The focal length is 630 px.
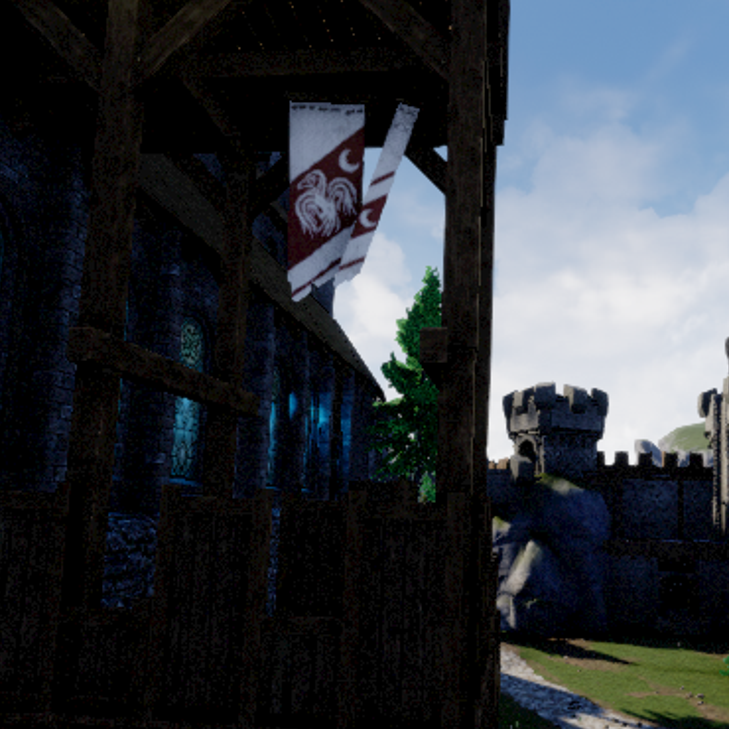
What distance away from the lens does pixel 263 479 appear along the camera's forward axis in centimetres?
1795

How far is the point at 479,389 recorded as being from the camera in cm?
892

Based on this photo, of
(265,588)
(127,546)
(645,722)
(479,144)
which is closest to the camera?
(265,588)

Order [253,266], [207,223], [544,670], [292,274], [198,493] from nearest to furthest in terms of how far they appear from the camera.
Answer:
[292,274] < [198,493] < [207,223] < [253,266] < [544,670]

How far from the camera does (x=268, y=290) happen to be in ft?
62.6

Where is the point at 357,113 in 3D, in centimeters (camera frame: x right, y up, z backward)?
(-2, 350, -946)

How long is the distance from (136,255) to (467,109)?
8744 mm

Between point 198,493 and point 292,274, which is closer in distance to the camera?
point 292,274

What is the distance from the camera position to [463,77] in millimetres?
6736

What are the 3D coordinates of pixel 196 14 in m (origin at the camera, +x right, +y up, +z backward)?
(-1.75, 3.74, -7.67)

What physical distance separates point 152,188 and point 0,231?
3.82 meters

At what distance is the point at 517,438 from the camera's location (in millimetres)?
50990

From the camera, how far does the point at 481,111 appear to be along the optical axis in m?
6.62

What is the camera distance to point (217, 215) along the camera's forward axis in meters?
18.7

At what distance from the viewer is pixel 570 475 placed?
4681 cm

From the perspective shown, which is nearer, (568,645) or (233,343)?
(233,343)

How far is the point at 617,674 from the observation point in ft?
93.9

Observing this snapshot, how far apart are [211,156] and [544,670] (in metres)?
27.0

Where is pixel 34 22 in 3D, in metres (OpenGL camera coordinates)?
(-3.58, 3.74, -8.13)

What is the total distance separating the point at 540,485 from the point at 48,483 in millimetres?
39647

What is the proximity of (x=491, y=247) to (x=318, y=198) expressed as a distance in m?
2.63

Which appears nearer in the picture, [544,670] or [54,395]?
[54,395]

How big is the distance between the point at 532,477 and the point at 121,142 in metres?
41.8
